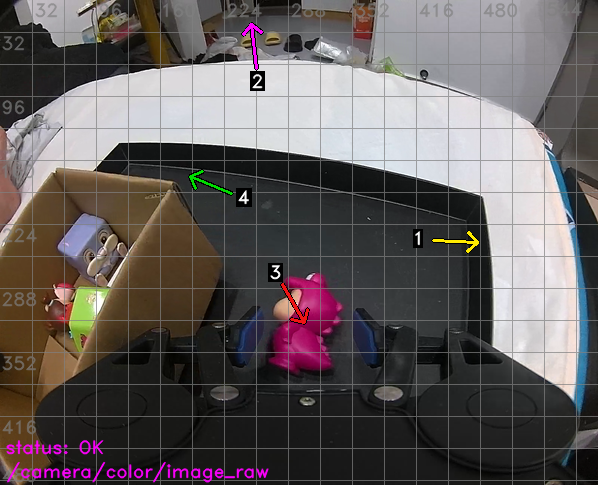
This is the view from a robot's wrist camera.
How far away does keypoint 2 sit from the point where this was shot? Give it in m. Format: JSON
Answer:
{"answer_m": 1.755}
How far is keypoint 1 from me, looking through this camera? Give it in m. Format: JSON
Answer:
{"answer_m": 0.203}
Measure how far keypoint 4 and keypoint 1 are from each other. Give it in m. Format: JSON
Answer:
{"answer_m": 0.289}
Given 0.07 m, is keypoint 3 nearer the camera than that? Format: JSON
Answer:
{"answer": false}
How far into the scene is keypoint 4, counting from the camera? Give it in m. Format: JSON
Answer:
{"answer_m": 0.274}
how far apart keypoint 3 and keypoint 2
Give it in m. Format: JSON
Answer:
{"answer_m": 2.560}
